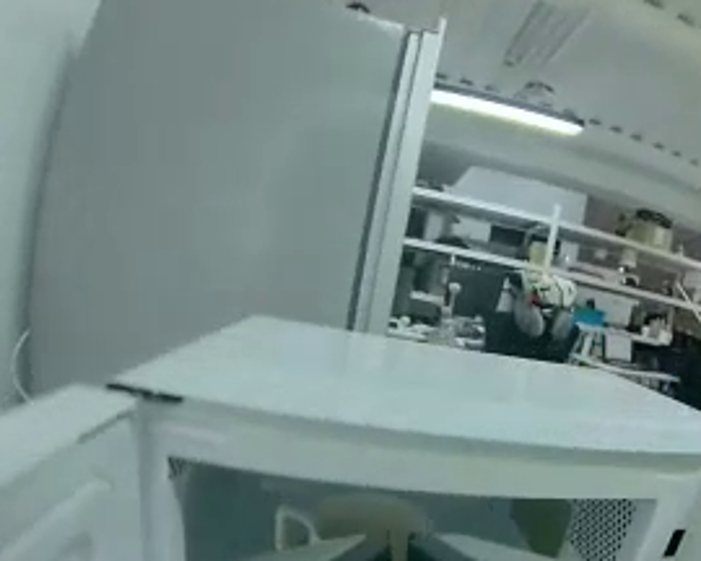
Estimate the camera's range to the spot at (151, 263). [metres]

approx. 0.563 metres

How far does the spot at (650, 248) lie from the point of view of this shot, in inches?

approx. 119.5 inches

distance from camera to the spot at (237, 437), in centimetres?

approx. 16.9 centimetres

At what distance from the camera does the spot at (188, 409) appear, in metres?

approx. 0.169 metres

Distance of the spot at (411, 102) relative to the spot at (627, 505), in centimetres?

approx. 58.3 centimetres

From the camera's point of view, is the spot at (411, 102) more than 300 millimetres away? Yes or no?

yes

